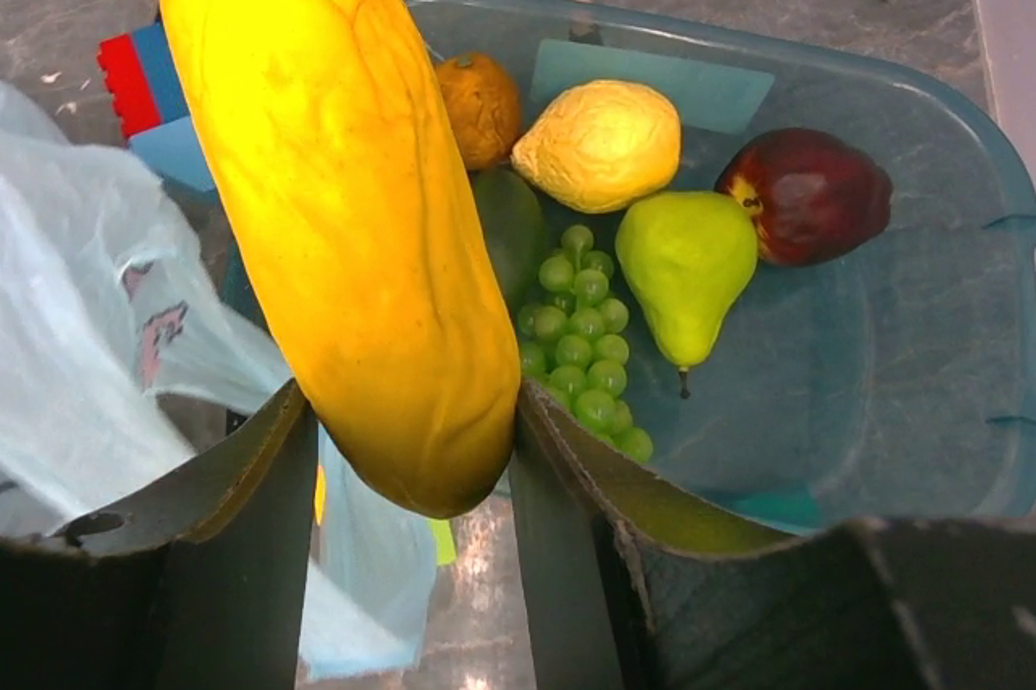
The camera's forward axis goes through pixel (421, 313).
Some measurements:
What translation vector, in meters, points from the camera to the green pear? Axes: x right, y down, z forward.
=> 0.125, -0.025, 0.333
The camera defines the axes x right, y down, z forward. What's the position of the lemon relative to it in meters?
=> 0.088, -0.086, 0.351
